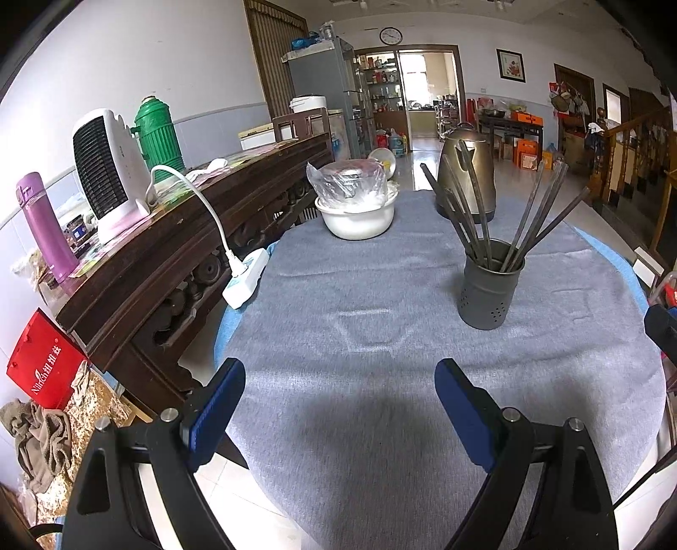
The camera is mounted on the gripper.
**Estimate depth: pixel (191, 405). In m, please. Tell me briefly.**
Around 0.07 metres.

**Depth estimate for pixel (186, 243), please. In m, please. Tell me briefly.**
Looks like 0.40 metres.

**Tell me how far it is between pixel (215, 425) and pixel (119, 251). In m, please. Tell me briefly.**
Close to 0.34 metres.

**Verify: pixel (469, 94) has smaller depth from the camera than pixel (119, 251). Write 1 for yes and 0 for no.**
0

